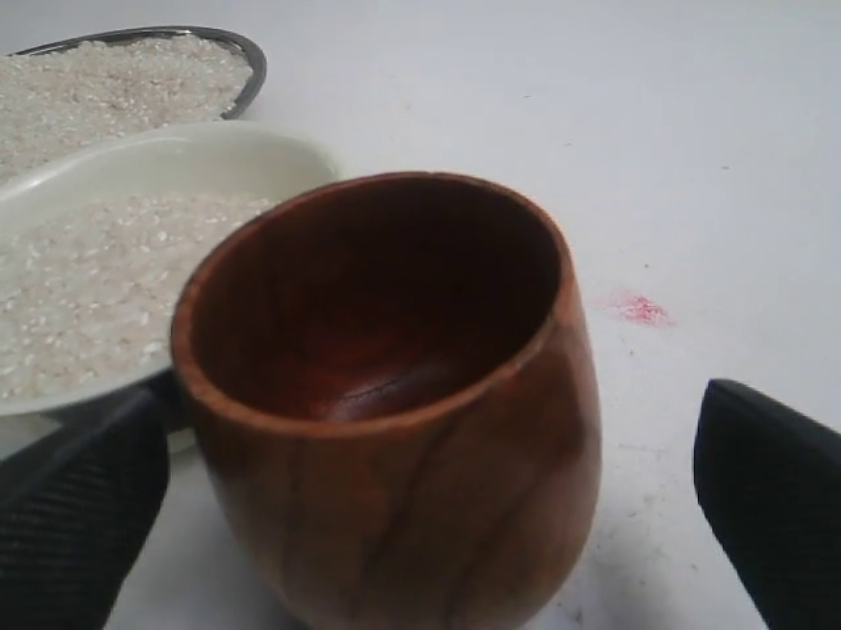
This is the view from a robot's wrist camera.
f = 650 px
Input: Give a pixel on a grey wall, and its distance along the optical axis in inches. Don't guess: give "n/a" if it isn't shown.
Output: n/a
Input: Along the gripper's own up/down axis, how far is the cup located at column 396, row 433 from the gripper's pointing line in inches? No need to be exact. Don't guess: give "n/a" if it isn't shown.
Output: The vertical component of the cup located at column 396, row 433's offset from the gripper axis, in the wrist image, is 1 inch up.
